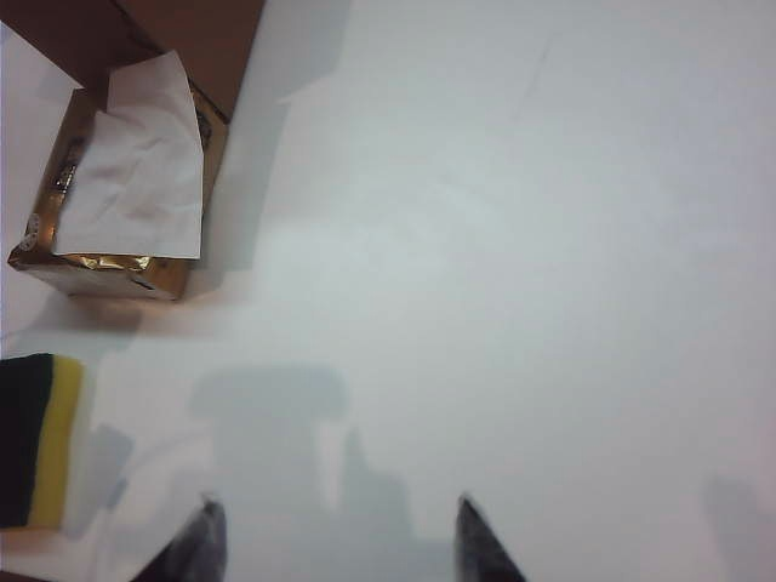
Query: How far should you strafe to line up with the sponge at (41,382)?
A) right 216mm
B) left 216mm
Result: B
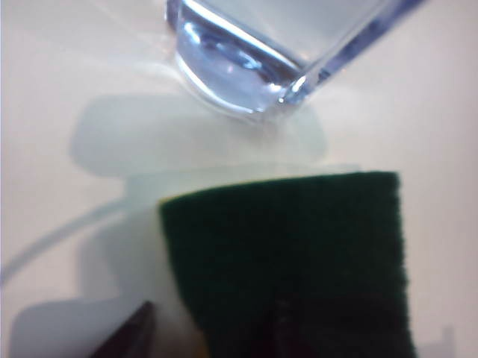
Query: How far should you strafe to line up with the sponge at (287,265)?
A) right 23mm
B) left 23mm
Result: A
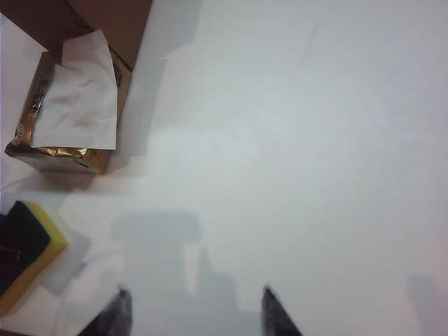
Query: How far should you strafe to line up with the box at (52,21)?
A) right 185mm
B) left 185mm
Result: B
